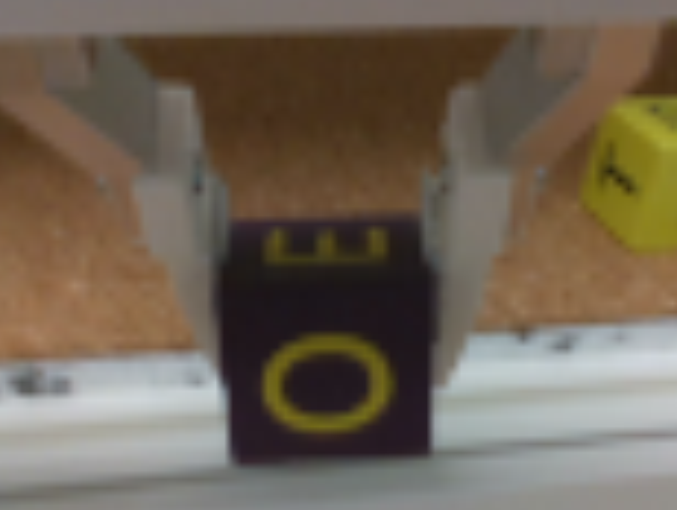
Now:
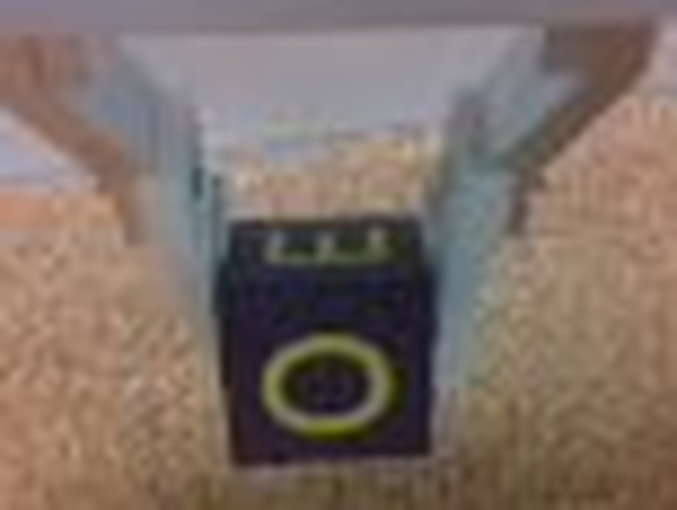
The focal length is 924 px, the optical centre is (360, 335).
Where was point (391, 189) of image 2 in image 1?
out of view
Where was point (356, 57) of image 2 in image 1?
out of view
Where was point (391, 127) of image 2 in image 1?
out of view
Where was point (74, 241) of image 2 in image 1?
out of view
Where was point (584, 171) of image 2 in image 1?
out of view
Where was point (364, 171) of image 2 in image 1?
out of view
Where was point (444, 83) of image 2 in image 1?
out of view
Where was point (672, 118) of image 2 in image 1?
out of view
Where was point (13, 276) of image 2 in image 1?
out of view
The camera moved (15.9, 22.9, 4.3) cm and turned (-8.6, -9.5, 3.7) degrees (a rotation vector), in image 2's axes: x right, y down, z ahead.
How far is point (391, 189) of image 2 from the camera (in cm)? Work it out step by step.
Same point in image 1: out of view, so can't triangulate
Depth by eye ~ 30.9 cm
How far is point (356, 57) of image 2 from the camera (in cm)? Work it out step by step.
Same point in image 1: out of view, so can't triangulate
Depth by eye ~ 31.2 cm
